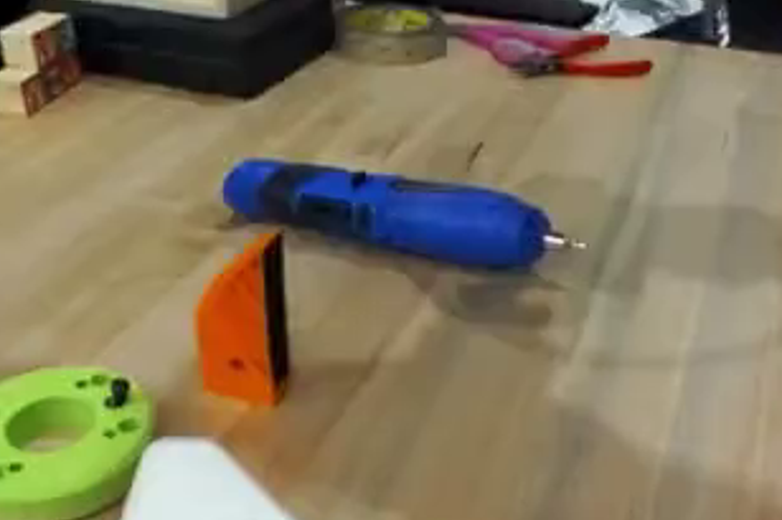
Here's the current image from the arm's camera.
The camera sees the small black screw at a depth of 41.0cm.
The blue screwdriver lies at roughly 54.2cm from the camera.
The estimated width of the blue screwdriver is 4.5cm.
